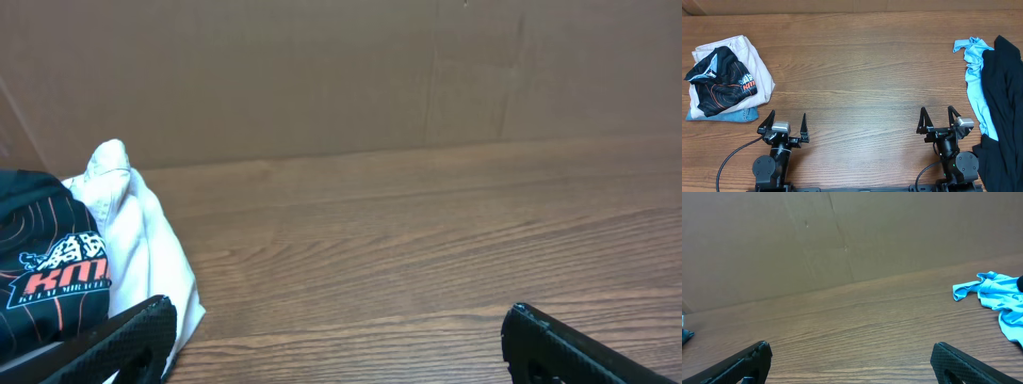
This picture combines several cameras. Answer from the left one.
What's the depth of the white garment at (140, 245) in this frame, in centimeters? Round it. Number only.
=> 31
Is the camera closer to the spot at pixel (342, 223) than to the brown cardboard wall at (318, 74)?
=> yes
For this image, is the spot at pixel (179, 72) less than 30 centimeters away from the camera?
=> no
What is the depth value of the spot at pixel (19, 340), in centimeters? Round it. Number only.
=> 20
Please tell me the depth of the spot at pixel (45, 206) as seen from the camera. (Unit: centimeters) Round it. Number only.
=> 28
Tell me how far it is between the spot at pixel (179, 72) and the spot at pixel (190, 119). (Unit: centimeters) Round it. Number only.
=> 7
